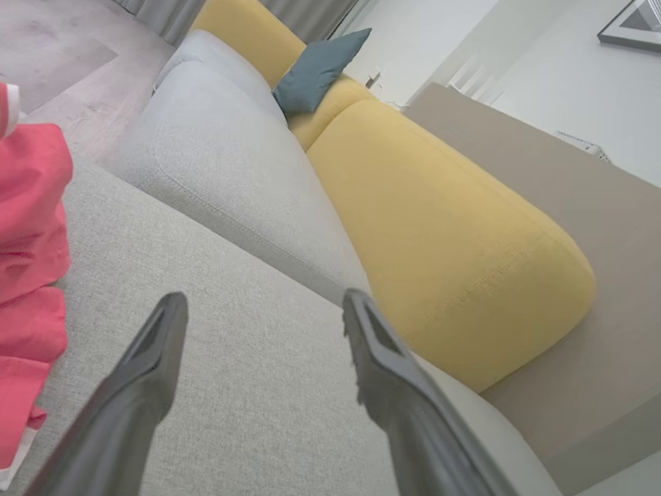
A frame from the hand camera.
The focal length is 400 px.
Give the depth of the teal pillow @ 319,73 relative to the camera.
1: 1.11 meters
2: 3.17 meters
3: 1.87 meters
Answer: 3
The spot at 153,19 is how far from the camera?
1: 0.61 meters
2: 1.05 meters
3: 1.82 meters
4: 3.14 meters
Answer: 4
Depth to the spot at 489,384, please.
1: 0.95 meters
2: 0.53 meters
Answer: 1
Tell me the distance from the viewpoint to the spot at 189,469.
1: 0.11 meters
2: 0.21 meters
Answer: 2
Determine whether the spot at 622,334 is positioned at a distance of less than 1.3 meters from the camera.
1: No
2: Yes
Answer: 2
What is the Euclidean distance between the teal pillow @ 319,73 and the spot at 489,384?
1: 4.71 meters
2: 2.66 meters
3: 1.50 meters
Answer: 3
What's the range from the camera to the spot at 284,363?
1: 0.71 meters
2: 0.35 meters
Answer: 2
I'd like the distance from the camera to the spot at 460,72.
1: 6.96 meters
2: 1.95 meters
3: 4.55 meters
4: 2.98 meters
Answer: 2
